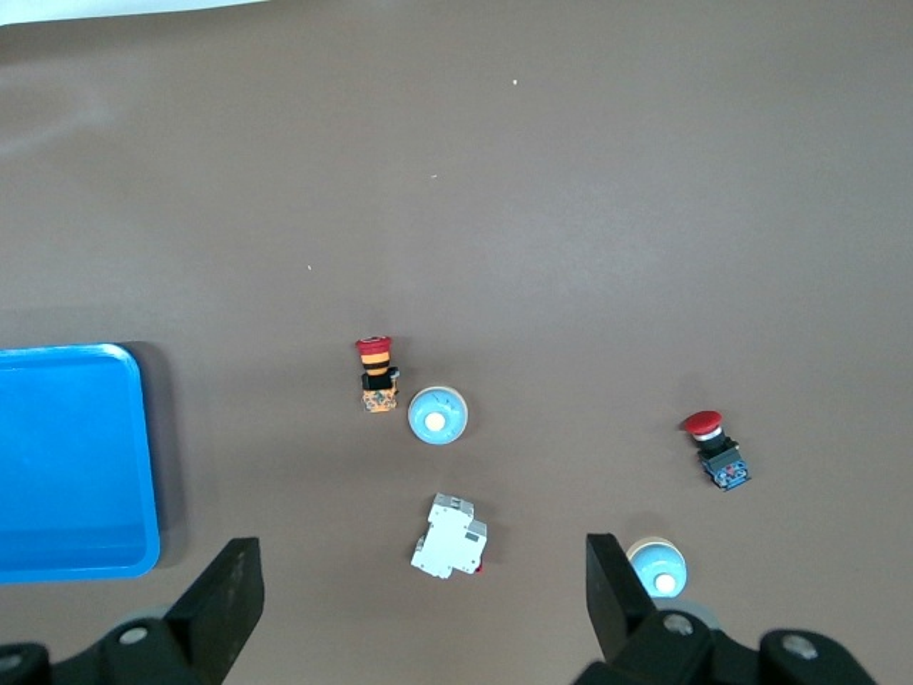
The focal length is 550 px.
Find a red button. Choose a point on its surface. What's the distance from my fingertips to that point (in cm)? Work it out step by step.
Where the fingertips would meet: at (423, 545), depth ≈ 16.4 cm
Red button: at (705, 421), depth ≈ 57.1 cm
Forward = object depth - fingertip depth = 57.1 - 16.4 = 40.7 cm
Right of the fingertips ≈ 26.6 cm
Down from the fingertips ≈ 2.0 cm
Straight-line distance = √(forward² + right² + down²) = √(40.7² + 26.6² + 2.0²) = 48.7 cm
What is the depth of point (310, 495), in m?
0.63
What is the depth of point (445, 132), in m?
0.58
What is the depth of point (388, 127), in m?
0.58
